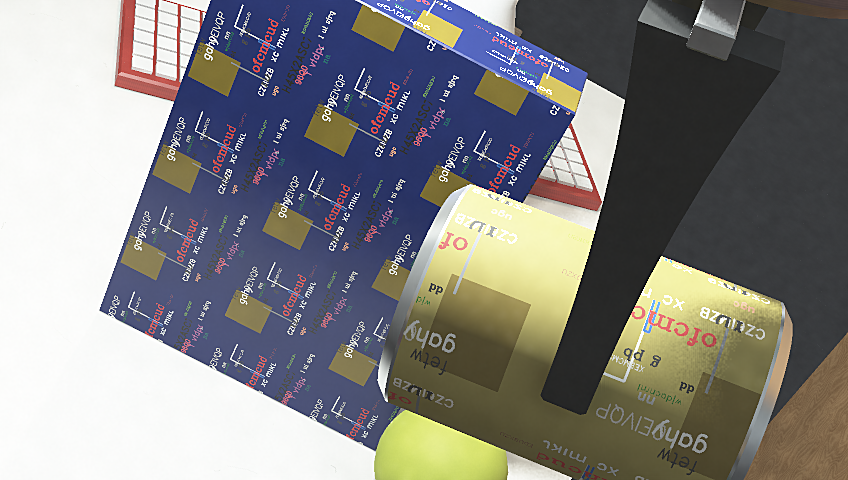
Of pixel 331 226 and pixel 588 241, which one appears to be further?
pixel 331 226

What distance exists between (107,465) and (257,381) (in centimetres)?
11.7

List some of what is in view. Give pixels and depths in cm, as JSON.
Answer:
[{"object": "box", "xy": [324, 185], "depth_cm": 69.1}]

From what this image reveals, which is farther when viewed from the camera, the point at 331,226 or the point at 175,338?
the point at 175,338

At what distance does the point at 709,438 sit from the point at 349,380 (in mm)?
432

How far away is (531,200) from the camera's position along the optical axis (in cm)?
108.9

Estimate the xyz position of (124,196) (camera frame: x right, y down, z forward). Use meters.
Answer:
(-0.209, -0.030, 0.872)

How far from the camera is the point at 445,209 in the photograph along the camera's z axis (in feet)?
1.226

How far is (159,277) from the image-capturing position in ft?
2.473

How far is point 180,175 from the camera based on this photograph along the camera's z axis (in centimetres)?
71.1

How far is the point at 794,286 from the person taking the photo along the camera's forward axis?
2.761 metres

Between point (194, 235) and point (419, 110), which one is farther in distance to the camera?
point (194, 235)

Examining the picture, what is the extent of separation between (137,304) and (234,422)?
3.74 inches

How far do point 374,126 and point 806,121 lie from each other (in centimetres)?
304.8

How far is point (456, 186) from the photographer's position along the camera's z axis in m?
0.671

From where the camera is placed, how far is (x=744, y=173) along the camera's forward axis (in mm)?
3084

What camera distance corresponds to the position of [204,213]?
0.721m

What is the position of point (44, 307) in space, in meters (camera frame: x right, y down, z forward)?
(-0.232, 0.041, 0.764)
